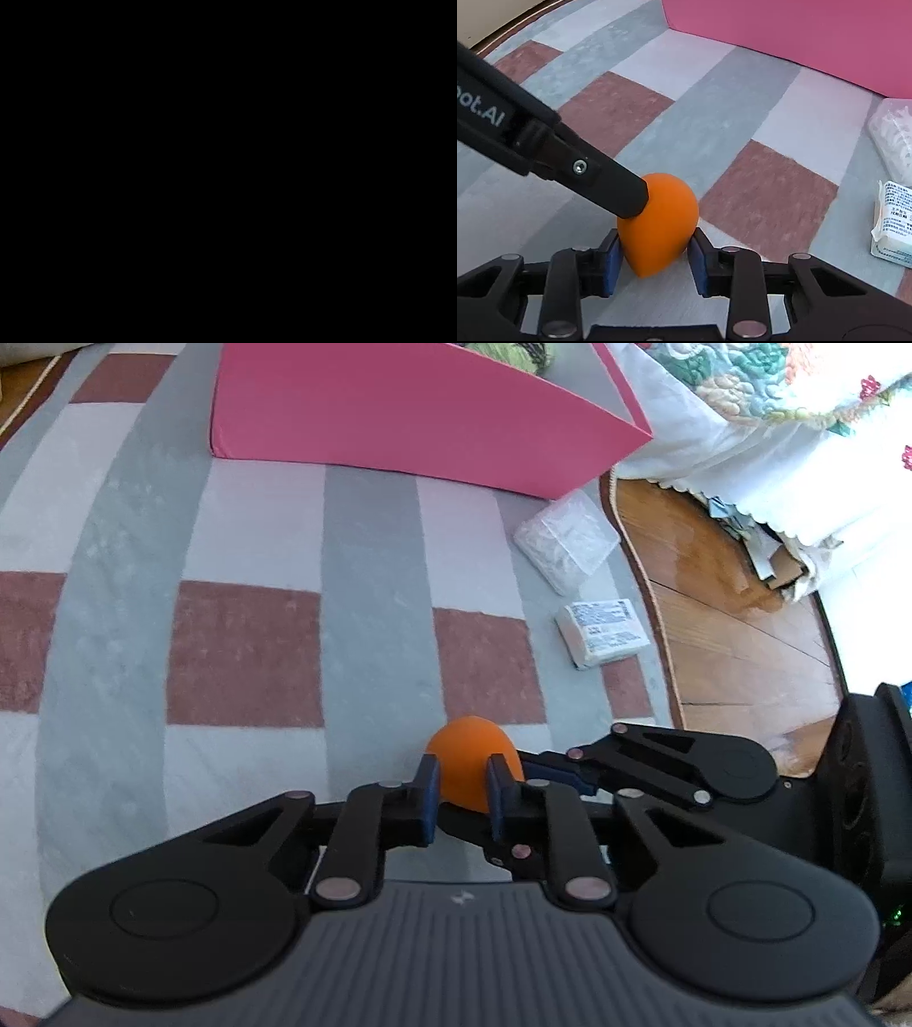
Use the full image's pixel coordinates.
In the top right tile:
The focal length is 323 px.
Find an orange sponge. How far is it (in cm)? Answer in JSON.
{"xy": [660, 223], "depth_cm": 12.4}
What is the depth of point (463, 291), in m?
0.069
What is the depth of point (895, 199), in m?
0.152
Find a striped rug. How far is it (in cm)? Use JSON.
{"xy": [744, 106], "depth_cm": 23.5}
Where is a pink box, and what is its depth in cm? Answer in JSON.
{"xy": [809, 10], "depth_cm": 20.5}
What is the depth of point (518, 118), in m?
0.068
